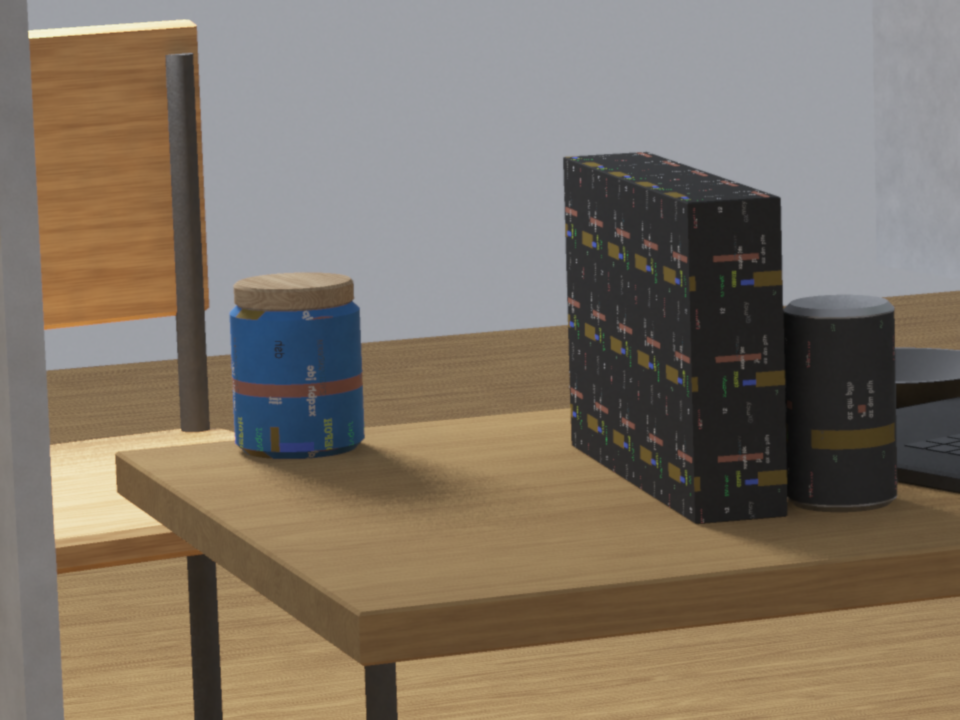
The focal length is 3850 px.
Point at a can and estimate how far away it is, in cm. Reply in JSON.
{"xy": [840, 402], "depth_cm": 227.3}
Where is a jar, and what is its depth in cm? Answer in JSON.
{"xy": [296, 366], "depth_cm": 249.7}
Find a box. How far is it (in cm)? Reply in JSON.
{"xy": [677, 333], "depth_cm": 227.3}
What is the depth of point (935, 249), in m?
7.720
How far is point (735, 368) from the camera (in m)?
2.258
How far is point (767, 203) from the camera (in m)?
2.248
